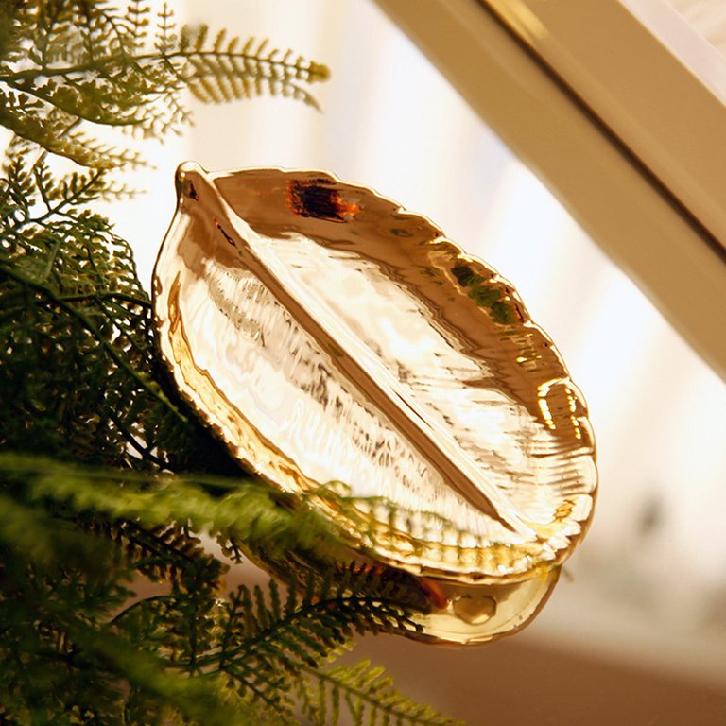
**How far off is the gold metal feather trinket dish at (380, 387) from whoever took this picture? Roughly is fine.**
0.36m

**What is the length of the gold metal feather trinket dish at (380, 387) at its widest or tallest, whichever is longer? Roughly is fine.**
0.14m

